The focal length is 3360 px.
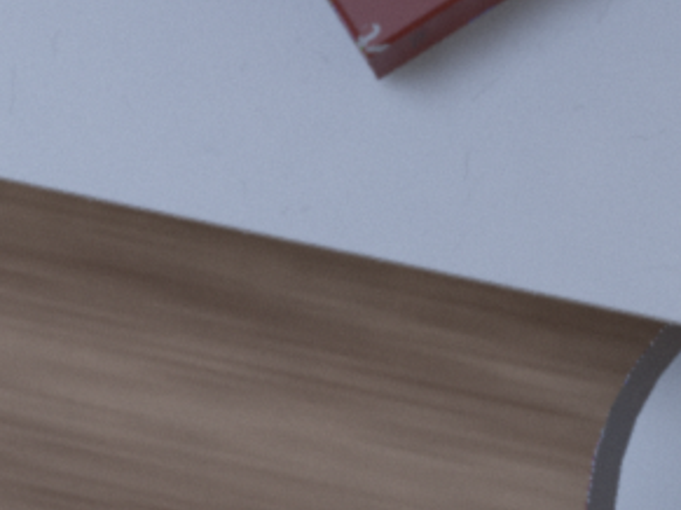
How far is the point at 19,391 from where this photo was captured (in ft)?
1.753

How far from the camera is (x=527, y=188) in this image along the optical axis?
16.48 inches

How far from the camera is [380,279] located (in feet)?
1.745

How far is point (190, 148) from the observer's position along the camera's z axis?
1.384ft

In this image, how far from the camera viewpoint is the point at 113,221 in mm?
535

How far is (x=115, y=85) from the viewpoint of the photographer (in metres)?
0.423

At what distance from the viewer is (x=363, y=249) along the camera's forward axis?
0.419 meters

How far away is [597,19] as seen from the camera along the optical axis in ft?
1.376
